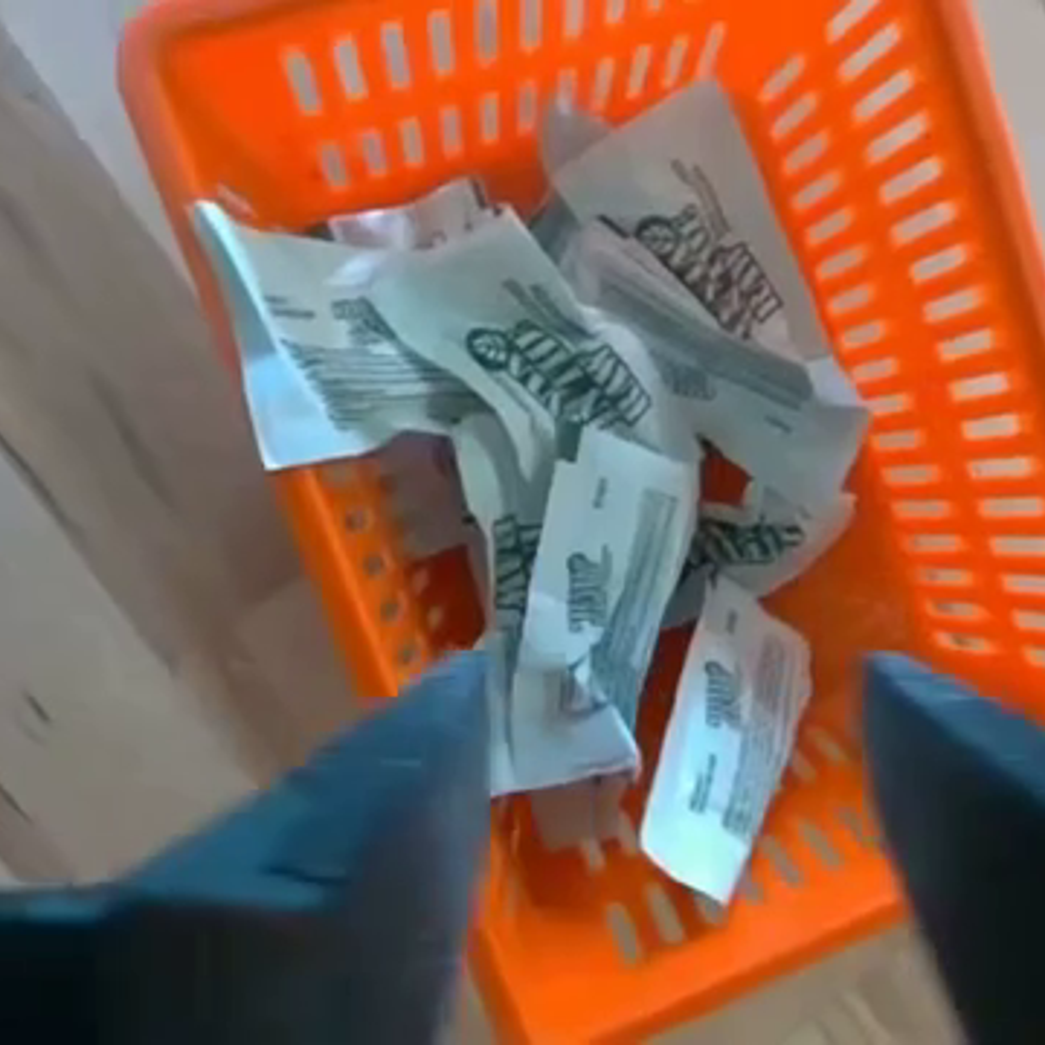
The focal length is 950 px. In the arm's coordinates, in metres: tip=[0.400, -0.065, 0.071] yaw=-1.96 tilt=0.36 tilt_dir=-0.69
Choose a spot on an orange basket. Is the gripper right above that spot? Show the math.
Orange basket: pixel (314, 105)
Where the gripper would land: (623, 631)
Offset right in the image ≈ -0.050 m
Offset up in the image ≈ 0.081 m
Image right, in the arm's axes = (cos(yaw), sin(yaw)) = (cos(-1.96), sin(-1.96)) = (-0.379, -0.925)
Image up, in the arm's axes = (-sin(yaw), cos(yaw)) = (0.925, -0.379)
Move = offset right × image right + offset up × image up = -0.050 × (-0.379, -0.925) + 0.081 × (0.925, -0.379) = (0.094, 0.016) m
Goal = tip + move = (0.400, -0.065) + (0.094, 0.016) = (0.494, -0.049) m
Distance to move = √(0.094² + 0.016²) = 0.095 m
Lined up (within 0.02 m)? 0.095 ≥ 0.02, so no
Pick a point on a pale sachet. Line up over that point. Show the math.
Pale sachet: pixel (741, 698)
Where the gripper would land: (623, 631)
Offset right in the image ≈ 0.021 m
Offset up in the image ≈ -0.012 m
Image right, in the arm's axes = (cos(yaw), sin(yaw)) = (cos(-1.96), sin(-1.96)) = (-0.379, -0.925)
Image up, in the arm's axes = (-sin(yaw), cos(yaw)) = (0.925, -0.379)
Move = offset right × image right + offset up × image up = 0.021 × (-0.379, -0.925) + (-0.012) × (0.925, -0.379) = (-0.019, -0.015) m
Goal = tip + move = (0.400, -0.065) + (-0.019, -0.015) = (0.381, -0.080) m
Distance to move = √((-0.019)² + (-0.015)²) = 0.024 m
Lined up before moving (within 0.02 m)? 0.024 ≥ 0.02, so no
